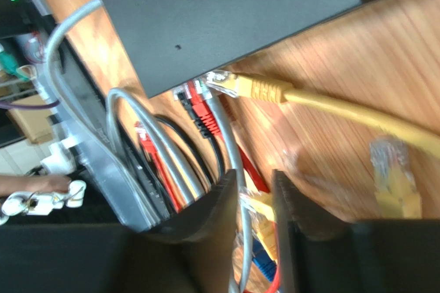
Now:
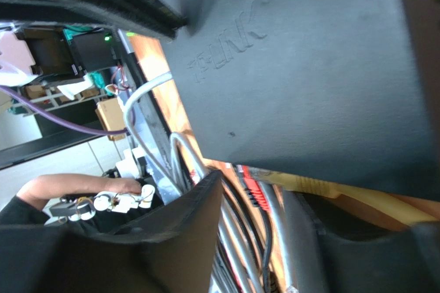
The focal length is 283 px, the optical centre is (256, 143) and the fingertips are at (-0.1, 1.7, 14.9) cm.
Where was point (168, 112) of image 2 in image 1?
[101, 73]
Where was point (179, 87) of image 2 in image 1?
[113, 14]
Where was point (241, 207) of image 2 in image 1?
[190, 147]
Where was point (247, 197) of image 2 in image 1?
[197, 130]
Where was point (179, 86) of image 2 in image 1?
[113, 12]
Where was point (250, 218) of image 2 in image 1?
[199, 151]
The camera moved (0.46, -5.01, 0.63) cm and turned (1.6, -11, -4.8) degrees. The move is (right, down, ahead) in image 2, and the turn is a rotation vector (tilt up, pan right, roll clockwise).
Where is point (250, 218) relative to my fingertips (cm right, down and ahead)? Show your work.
In image 1: (199, 151)
Lens distortion: small
Corrected for the turn = (199, 151) rotated by (-1.6, 11, 4.8) degrees = (253, 156)
Shift in y = 156 − 218 = -62 px
Pixels from centre = 156 − 143 = 13 px
Depth = (focal length × move down − pixels from centre × move ahead) / shift = (283 × (-5.01) − 13 × 0.63) / (-62) = (-1417.83 − 8.19) / (-62) = -1426.02 / (-62) = 23.0 cm
Right of the camera = (x − centre x) × depth / focal length = (250 − 256) × 23.0 / 283 = -0.5 cm
Down from the camera = (y − centre y) × depth / focal length = (218 − 143) × 23.0 / 283 = 6.1 cm
From the fingertips = (right, down, depth) − fingertips = (-0.5, 6.1, 23.0) − (-0.1, 1.7, 14.9) = (-0.4, 4.4, 8.1) cm
Between the fingers? no
